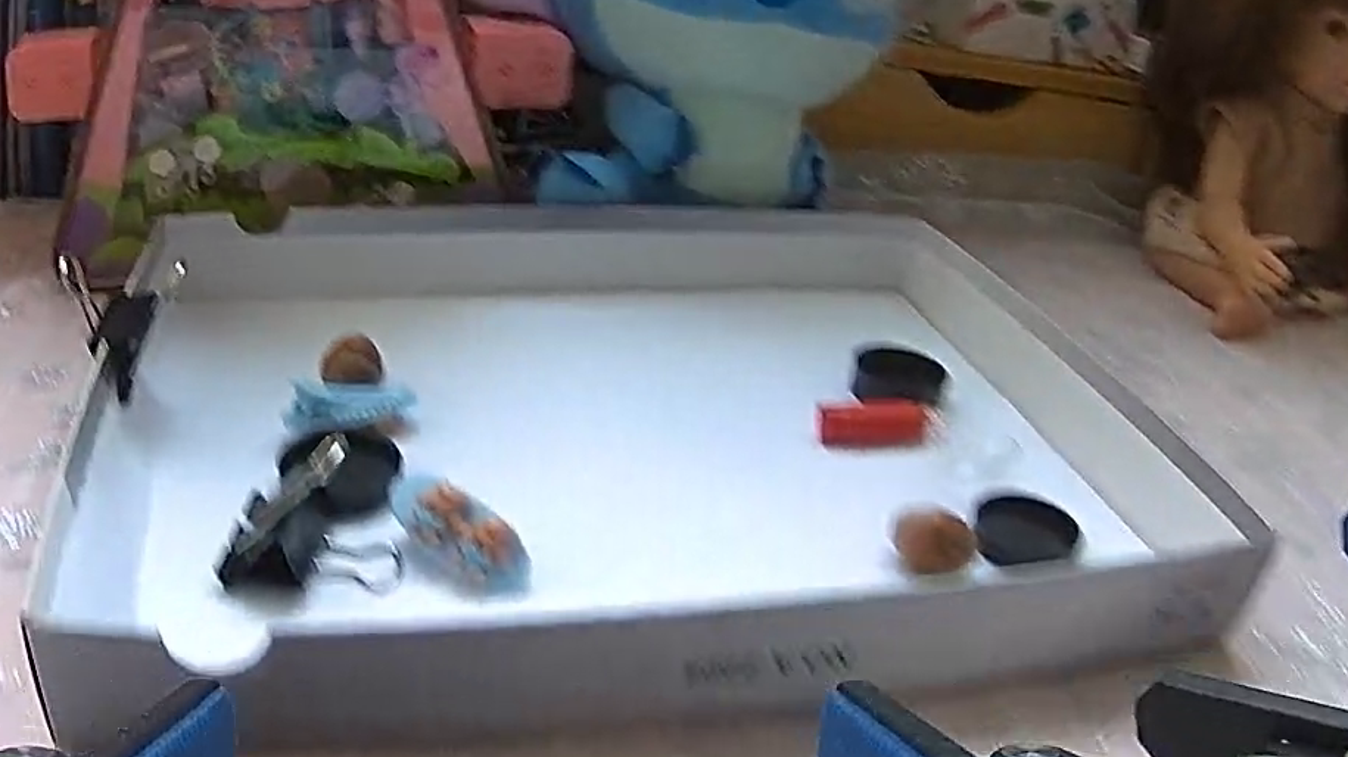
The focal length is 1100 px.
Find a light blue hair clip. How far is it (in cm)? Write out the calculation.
Location: (464, 542)
Edges: (391, 501), (528, 573)
Span in pixels = √((528 - 391)² + (573 - 501)²) = 155 px
True span ≈ 3.9 cm
Depth = focal length · true span / span in pixels = 1100 · 3.9 / 155 = 27.7 cm
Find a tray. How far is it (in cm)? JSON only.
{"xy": [619, 383], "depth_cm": 35.5}
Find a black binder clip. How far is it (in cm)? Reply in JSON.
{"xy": [112, 329], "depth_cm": 29.2}
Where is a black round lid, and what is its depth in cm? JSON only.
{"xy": [1021, 529], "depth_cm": 28.7}
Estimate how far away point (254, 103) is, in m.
0.40
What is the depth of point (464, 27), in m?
0.40
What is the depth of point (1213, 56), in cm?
46.2
